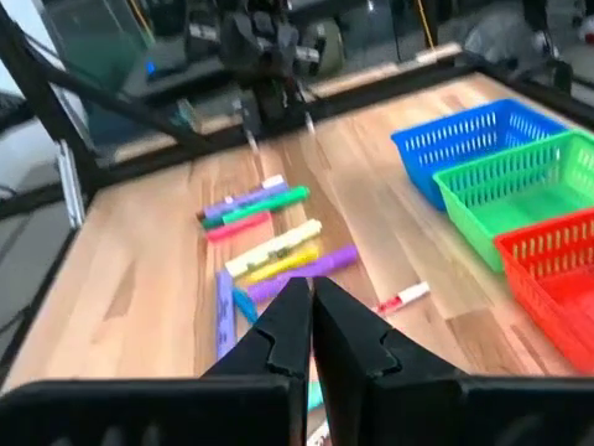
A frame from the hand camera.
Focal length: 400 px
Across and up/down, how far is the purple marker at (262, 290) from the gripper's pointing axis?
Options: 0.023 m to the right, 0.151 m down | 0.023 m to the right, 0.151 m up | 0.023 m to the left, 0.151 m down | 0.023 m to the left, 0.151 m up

0.023 m to the left, 0.151 m down

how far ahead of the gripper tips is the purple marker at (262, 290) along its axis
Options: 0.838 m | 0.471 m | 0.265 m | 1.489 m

0.265 m

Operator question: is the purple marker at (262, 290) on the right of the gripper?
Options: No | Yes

No

